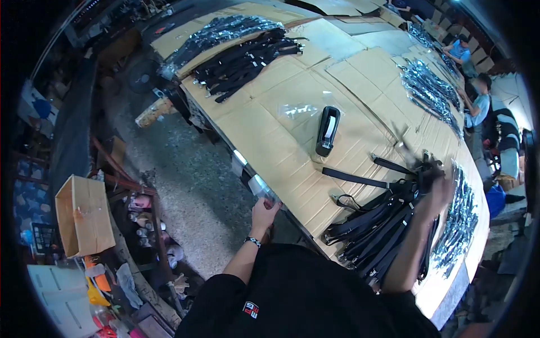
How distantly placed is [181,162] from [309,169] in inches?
50.62

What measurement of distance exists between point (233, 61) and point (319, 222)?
83.9cm

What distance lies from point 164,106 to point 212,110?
41.7 cm

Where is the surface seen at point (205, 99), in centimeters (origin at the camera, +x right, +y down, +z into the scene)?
(-32.6, -34.5, 71.2)

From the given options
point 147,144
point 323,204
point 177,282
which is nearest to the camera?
point 323,204

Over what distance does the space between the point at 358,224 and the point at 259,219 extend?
1.185ft

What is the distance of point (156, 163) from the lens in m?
1.445

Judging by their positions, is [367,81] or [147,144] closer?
[367,81]

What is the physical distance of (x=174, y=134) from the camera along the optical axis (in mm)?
1494

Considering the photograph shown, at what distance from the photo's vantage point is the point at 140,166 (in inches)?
55.58

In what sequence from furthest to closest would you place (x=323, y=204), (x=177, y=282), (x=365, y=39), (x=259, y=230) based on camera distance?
(x=365, y=39), (x=177, y=282), (x=323, y=204), (x=259, y=230)

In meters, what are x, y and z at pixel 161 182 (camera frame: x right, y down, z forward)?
(-1.081, 0.083, 1.403)

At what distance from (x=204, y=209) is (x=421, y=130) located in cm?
168.9

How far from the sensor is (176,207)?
1.336 meters

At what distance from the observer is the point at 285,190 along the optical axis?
0.604 m

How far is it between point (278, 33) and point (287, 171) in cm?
87.6

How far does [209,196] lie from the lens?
4.524ft

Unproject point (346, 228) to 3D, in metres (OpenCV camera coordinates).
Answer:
(0.262, 0.200, 0.566)

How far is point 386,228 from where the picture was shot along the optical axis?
535 mm

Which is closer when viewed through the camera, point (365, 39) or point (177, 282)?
point (177, 282)

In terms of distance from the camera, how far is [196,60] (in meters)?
0.672

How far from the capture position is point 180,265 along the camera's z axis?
1179mm

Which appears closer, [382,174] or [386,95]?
[382,174]
